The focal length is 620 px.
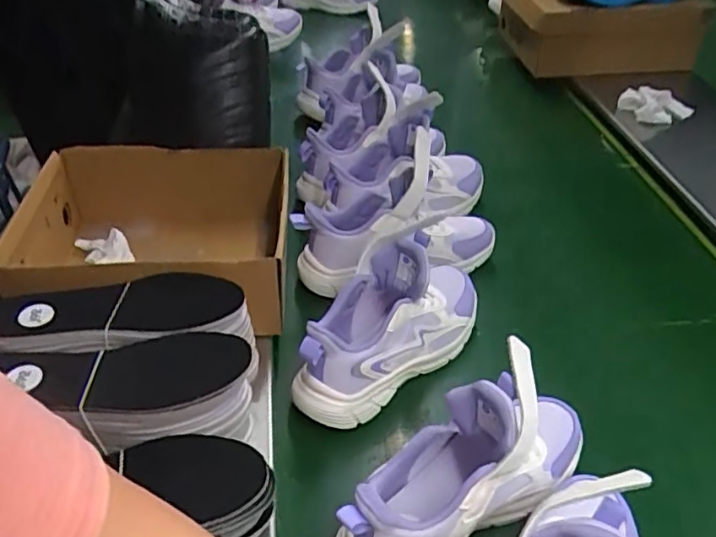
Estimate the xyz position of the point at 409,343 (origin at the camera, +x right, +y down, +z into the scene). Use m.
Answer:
(0.048, 0.069, 0.576)

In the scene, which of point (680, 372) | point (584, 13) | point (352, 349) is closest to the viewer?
point (352, 349)

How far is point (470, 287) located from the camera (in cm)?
67.7

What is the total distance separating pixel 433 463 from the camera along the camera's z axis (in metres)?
0.523

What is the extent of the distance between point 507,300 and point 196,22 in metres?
0.466

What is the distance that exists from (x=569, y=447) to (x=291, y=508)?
23.8cm

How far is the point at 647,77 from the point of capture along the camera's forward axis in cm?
108.0

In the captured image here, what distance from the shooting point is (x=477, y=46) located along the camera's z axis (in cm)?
119.8

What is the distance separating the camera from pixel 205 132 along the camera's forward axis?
77.2 centimetres

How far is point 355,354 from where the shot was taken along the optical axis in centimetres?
53.9

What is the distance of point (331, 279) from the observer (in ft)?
2.295

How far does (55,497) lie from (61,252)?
54.1 cm

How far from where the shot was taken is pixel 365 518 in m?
0.409

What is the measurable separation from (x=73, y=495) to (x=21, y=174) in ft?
5.820

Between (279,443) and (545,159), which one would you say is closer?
(279,443)

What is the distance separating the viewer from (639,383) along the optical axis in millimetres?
602

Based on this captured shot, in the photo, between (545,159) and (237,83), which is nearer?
(237,83)

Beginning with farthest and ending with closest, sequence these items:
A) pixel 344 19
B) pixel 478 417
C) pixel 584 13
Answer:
pixel 344 19
pixel 584 13
pixel 478 417

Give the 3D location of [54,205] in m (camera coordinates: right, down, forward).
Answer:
(-0.331, -0.069, 0.684)

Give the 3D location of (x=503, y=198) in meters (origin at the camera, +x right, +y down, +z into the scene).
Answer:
(0.206, -0.099, 0.876)

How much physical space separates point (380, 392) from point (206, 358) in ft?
0.527

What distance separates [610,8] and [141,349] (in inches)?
37.24
